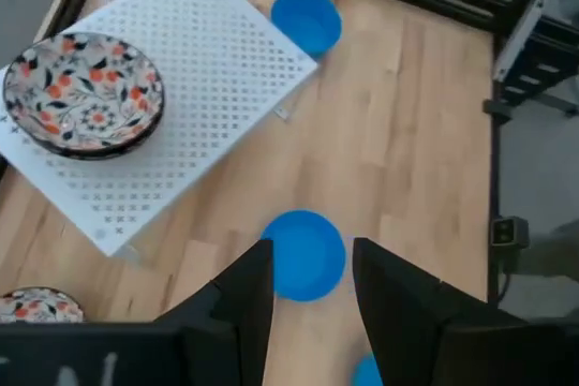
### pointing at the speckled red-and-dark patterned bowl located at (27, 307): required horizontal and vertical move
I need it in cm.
Adjust 30.7 centimeters to the left and 19.9 centimeters down.

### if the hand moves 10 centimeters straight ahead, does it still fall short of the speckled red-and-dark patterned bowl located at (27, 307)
Yes

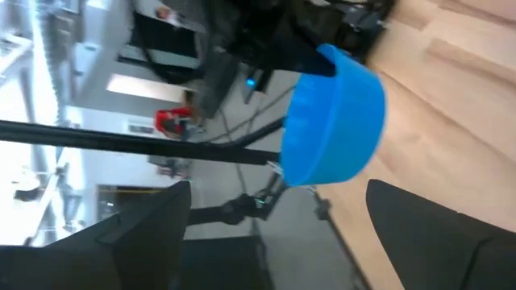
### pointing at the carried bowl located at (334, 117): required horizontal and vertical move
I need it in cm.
Adjust 4.0 centimeters to the right and 1.5 centimeters up.

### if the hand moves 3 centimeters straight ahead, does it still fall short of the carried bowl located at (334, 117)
Yes

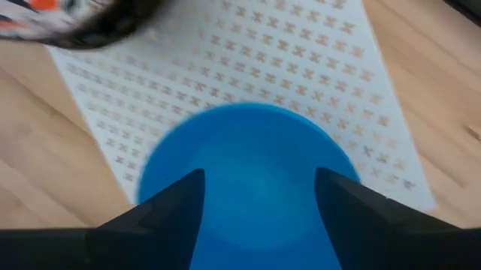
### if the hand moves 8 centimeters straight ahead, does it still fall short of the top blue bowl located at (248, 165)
No

